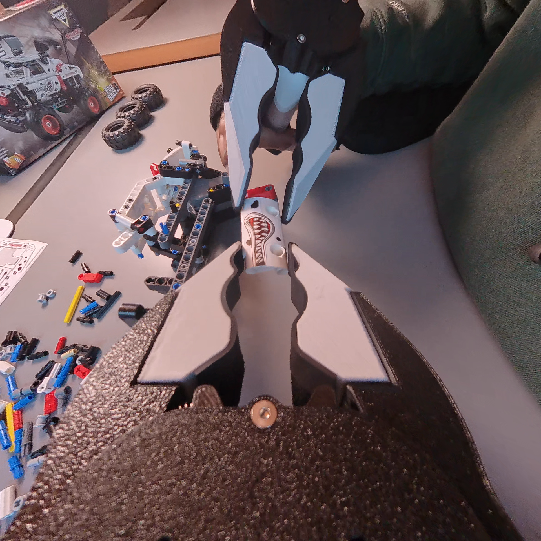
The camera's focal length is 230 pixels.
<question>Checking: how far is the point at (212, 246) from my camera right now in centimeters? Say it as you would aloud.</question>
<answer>twenty-four centimetres</answer>
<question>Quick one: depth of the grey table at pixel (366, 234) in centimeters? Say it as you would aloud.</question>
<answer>twenty-two centimetres</answer>
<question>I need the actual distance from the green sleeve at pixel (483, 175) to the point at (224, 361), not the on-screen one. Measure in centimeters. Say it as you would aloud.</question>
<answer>twenty-two centimetres</answer>
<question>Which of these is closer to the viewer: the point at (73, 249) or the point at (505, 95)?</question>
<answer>the point at (505, 95)</answer>
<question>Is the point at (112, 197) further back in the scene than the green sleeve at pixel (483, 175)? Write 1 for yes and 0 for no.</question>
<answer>1</answer>
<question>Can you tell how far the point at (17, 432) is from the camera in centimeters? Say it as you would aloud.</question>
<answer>eighteen centimetres</answer>
